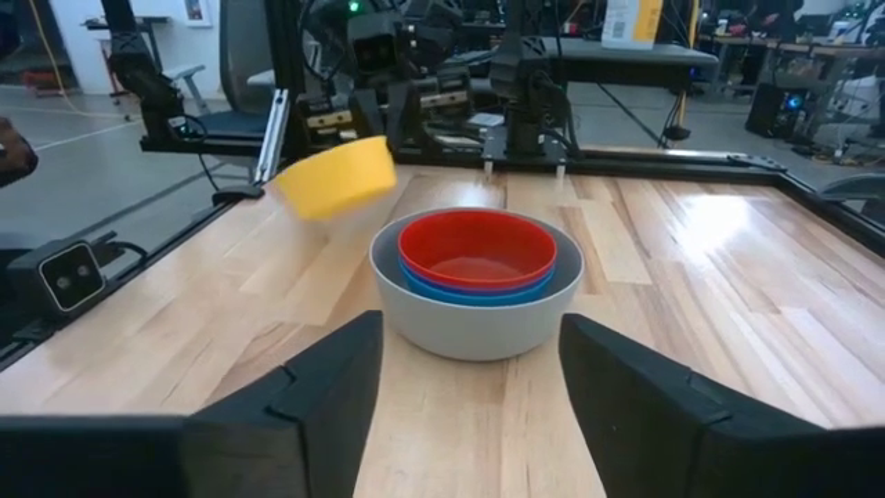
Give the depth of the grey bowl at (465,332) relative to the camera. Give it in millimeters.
283 millimeters.
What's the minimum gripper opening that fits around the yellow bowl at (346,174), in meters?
0.051 meters.
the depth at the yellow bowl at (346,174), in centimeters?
38.4 centimeters.
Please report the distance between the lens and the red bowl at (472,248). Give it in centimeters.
38.4 centimeters.
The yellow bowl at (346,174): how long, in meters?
0.100 meters.
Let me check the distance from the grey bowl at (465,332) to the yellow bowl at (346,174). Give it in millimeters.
182 millimeters.
